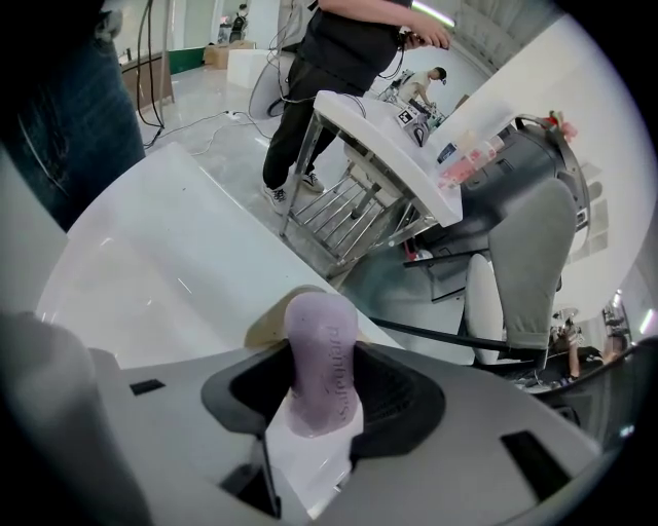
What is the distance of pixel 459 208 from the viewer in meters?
0.32

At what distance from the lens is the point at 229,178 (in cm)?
93.6

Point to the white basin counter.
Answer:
(154, 268)

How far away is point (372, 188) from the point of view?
0.64 meters

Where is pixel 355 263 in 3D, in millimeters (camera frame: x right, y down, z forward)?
(135, -10, 732)

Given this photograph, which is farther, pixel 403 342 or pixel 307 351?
pixel 403 342

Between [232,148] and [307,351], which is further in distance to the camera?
[232,148]

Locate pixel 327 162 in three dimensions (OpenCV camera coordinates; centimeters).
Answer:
(0.5, -87.1, 117.6)

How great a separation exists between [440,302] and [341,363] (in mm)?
1117

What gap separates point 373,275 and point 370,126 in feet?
2.20

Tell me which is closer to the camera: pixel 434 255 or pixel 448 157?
pixel 448 157

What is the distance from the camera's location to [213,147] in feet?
3.08

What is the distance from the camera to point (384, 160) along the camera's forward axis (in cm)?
32.2

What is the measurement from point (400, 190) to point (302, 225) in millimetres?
519

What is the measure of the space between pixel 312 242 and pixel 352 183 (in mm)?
573

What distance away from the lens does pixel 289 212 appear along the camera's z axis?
74.3cm

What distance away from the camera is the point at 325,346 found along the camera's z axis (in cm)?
8.5

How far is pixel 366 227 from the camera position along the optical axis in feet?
3.34
